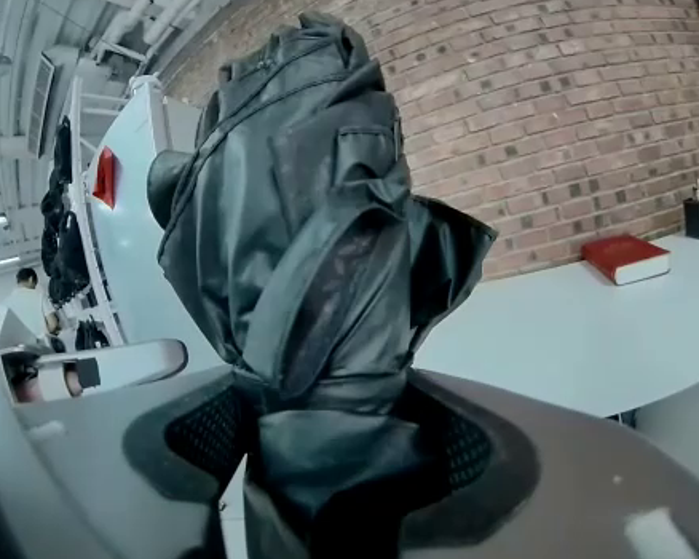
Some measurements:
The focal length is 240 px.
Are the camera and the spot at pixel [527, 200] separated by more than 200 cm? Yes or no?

no

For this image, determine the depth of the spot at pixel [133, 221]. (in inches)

Roughly 18.0 in.

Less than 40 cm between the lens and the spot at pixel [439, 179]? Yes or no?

no

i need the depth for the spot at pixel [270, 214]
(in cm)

Close to 7.6 cm.

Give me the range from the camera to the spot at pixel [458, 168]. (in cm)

73.7 cm.

